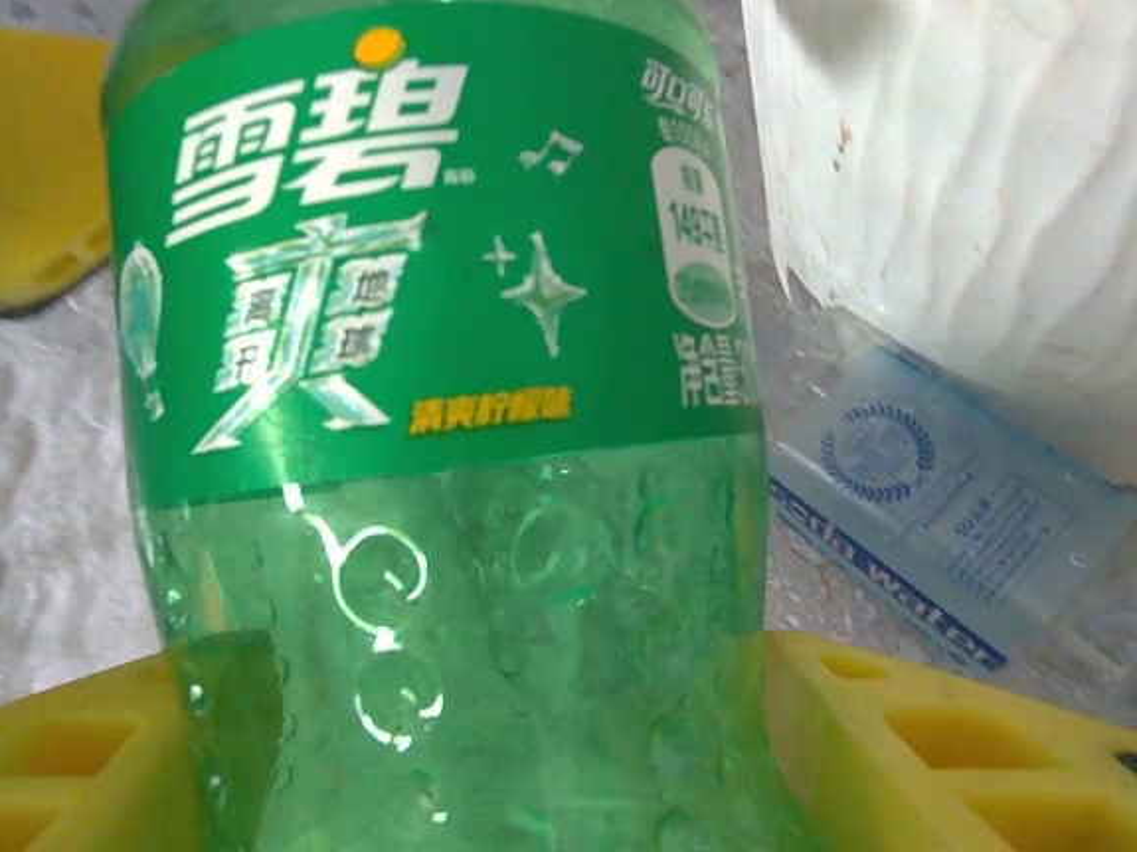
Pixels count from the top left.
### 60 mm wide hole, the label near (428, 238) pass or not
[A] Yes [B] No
A

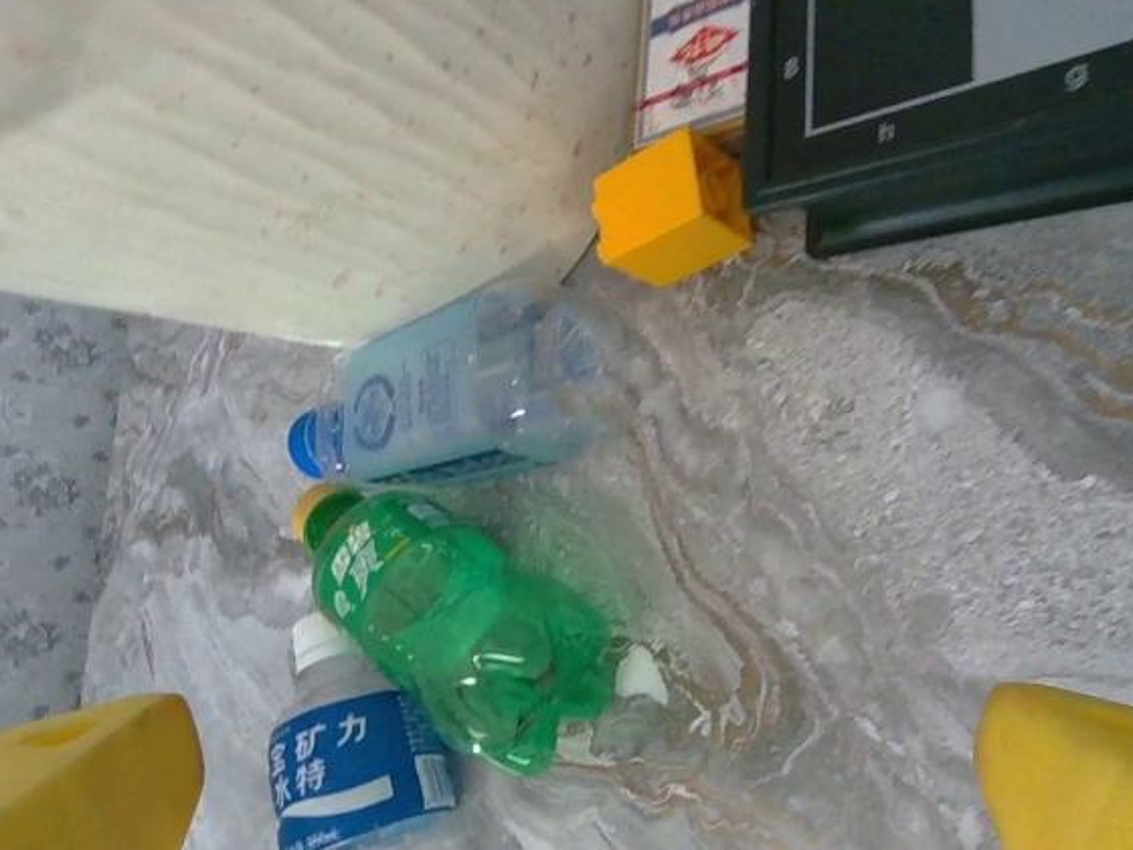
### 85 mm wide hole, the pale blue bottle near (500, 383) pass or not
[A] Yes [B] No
A

